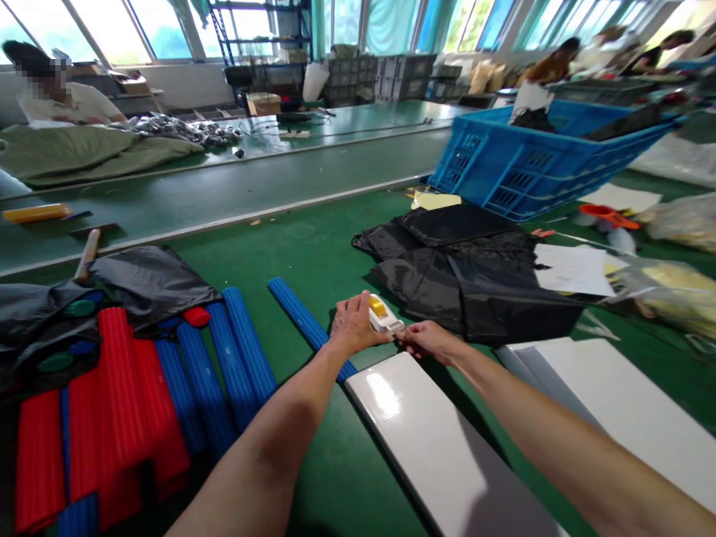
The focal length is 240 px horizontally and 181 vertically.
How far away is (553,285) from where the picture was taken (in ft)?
2.143

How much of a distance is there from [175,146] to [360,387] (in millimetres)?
1588

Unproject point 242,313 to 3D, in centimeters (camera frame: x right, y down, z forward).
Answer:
(-24.7, 12.5, 48.1)

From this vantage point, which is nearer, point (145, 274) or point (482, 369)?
point (482, 369)

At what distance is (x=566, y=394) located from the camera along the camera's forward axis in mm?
413

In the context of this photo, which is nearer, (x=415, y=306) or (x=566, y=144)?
(x=415, y=306)

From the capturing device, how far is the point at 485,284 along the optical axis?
550mm

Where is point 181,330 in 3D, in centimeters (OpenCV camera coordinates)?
(-35.0, 16.3, 43.2)

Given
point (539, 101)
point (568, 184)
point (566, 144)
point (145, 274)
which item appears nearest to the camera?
point (145, 274)

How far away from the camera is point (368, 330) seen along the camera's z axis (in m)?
0.451

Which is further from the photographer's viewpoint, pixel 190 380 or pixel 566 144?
pixel 566 144

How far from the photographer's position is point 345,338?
422 mm

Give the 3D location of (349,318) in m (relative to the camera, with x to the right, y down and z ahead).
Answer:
(-0.019, 0.123, 0.454)

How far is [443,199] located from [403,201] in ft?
0.496

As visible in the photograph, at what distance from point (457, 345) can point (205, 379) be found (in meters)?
0.421

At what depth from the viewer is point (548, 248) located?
741 millimetres

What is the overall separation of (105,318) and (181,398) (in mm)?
229

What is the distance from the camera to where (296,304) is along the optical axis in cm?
51.1

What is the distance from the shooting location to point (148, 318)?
0.391 metres

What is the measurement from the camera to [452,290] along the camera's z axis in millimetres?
553

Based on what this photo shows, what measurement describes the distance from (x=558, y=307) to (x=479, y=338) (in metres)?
0.170

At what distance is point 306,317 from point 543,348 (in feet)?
1.340

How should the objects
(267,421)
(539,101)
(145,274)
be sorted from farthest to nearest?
(539,101), (145,274), (267,421)
